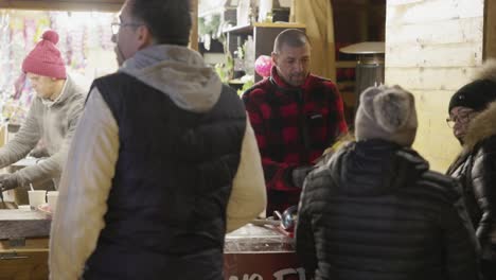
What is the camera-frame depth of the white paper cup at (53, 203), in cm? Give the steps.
Edges: (55, 190), (51, 212)
Real size across the line of sight ≈ 10.9 cm
Apparent size = √((55 − 51)² + (212 − 190)²) = 22 px
Focal length ≈ 770 px
Distance = focal length × real size ÷ apparent size = 770 × 10.9 ÷ 22 = 381.5 cm
